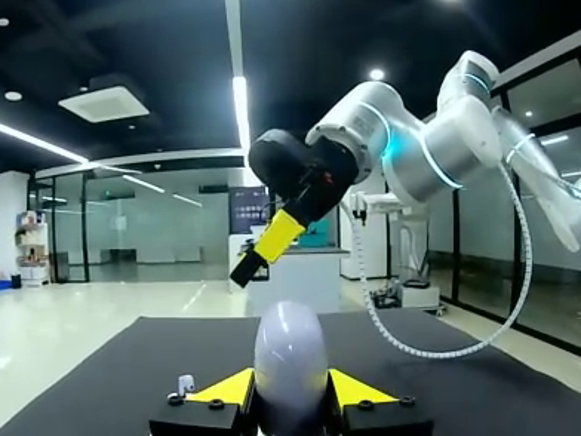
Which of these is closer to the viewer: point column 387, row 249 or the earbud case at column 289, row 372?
earbud case at column 289, row 372
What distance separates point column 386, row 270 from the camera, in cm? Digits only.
473.9
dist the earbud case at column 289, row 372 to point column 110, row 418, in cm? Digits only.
29.8
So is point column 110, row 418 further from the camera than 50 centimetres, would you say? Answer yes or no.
no
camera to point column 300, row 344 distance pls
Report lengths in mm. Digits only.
87
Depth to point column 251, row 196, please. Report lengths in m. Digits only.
4.155
